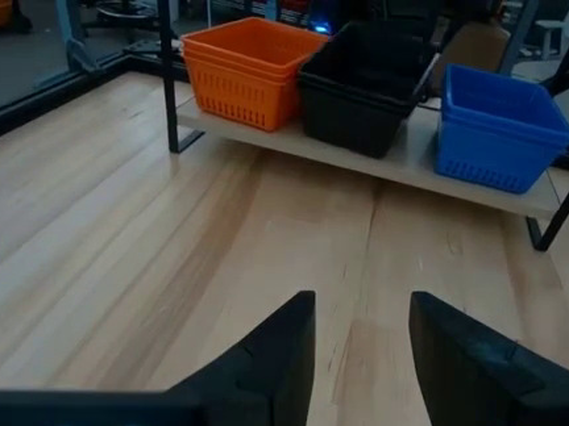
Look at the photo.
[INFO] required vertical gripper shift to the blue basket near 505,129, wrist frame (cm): 2.0 up
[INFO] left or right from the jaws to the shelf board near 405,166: right
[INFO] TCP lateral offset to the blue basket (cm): 14.3 right
